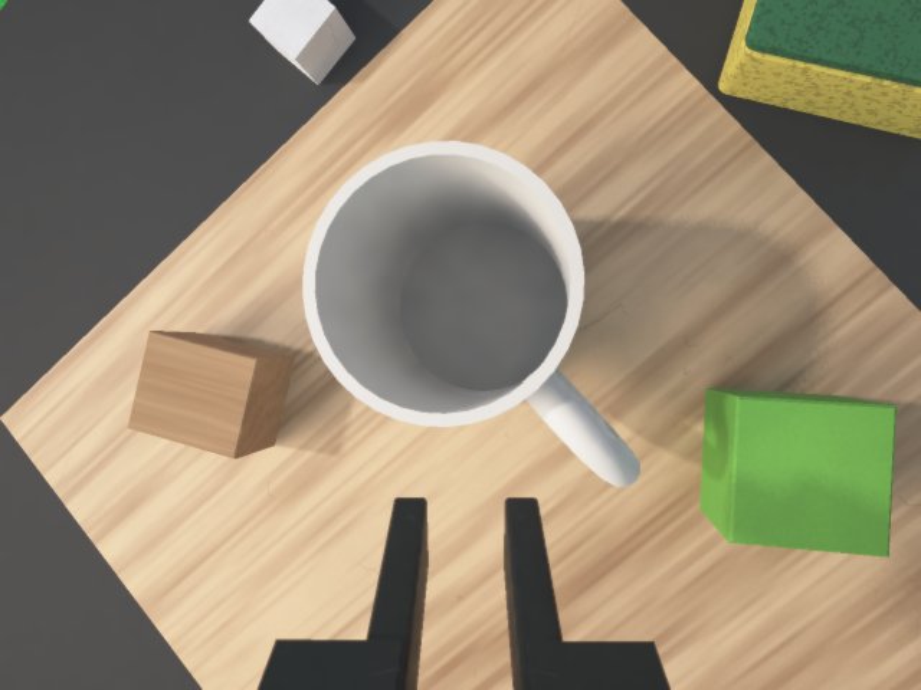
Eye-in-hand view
<question>Teleop here — fingers closer to the block located at (210, 393) or the block located at (305, 33)? Answer in JSON.</question>
<answer>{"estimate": "block located at (210, 393)"}</answer>
<question>Does the end effector have to travel left to line up with the block located at (799, 470)? Answer in JSON.</question>
<answer>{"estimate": false}</answer>
<question>Forward gap along the gripper's pointing direction between gripper tips and the mug in centimeters? Answer in JSON.</question>
<answer>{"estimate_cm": 12}</answer>
